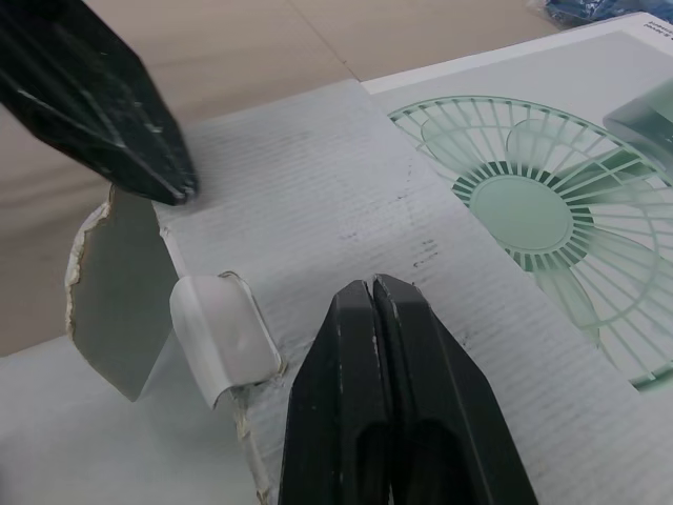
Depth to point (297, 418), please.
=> The z-distance from the camera to point (297, 418) is 64 millimeters.
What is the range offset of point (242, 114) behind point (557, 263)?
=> In this image, point (242, 114) is behind point (557, 263) by roughly 24 millimeters.
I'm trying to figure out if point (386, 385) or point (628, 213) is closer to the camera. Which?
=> Out of point (386, 385) and point (628, 213), closest to the camera is point (386, 385).
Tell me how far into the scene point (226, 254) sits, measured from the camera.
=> The range from the camera to point (226, 254) is 108 millimeters.
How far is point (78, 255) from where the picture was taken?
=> The z-distance from the camera to point (78, 255) is 107 millimeters.
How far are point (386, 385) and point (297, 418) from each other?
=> The estimated distance from point (297, 418) to point (386, 385) is 15 millimeters.
